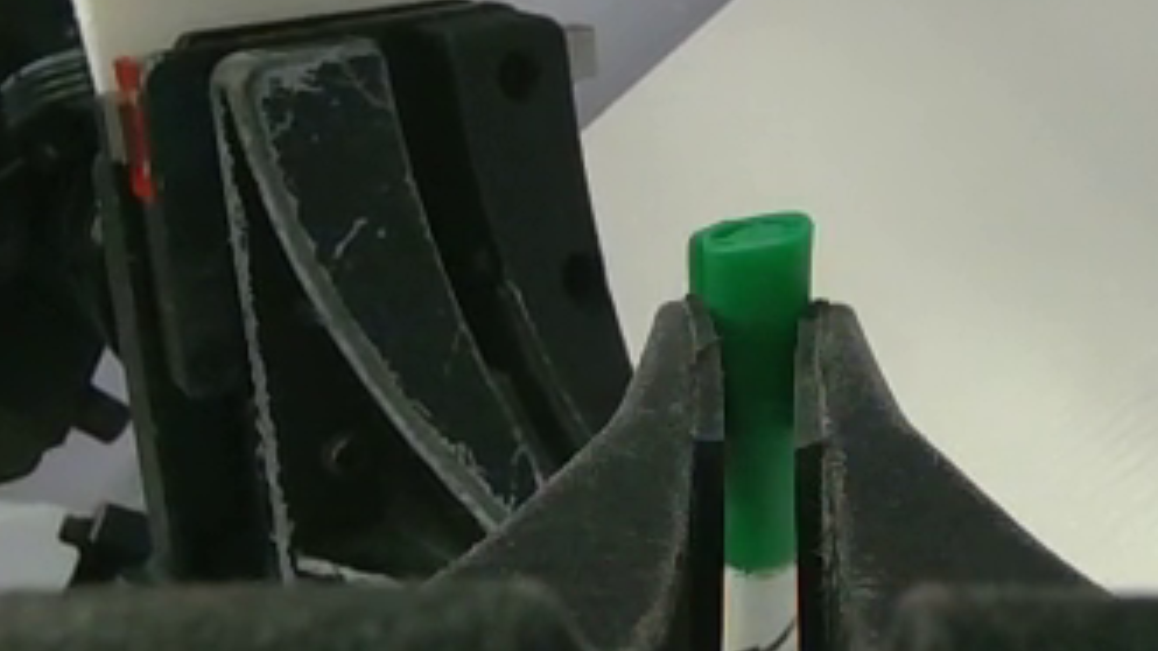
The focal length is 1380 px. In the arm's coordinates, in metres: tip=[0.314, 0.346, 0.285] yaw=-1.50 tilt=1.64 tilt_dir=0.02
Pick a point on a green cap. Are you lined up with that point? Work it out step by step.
Green cap: at (746, 264)
Going straight down, the gripper lands at: (765, 332)
Error right in the image ≈ 0.006 m
Error up in the image ≈ 0.000 m
Image right, in the arm's axes = (cos(yaw), sin(yaw)) = (cos(-1.50), sin(-1.50)) = (0.071, -0.997)
Image up, in the arm's axes = (-sin(yaw), cos(yaw)) = (0.997, 0.071)
Move = error right · image right + error up · image up = 0.006 · (0.071, -0.997) + 0.000 · (0.997, 0.071) = (0.000, -0.006) m
New position = tip + move = (0.314, 0.346) + (0.000, -0.006) = (0.314, 0.340) m
Distance to move = √(0.000² + (-0.006)²) = 0.006 m
Lined up (within 0.02 m)? 0.006 < 0.02, so yes
